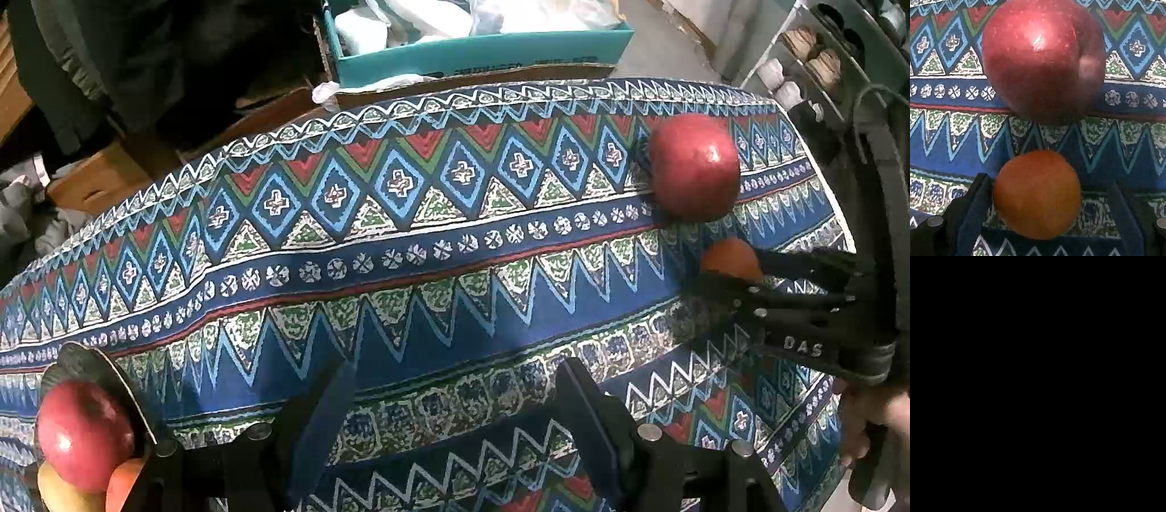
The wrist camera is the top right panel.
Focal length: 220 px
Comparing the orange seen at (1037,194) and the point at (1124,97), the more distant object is the point at (1124,97).
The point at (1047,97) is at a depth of 3.8 inches.
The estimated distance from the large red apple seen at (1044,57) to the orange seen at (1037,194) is 2.3 inches.
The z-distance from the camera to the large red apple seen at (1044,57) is 3.5 inches.
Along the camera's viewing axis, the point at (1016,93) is 3.9 inches out.
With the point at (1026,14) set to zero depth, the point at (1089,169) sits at 1.8 inches.
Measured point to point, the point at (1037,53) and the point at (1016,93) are 0.8 inches apart.
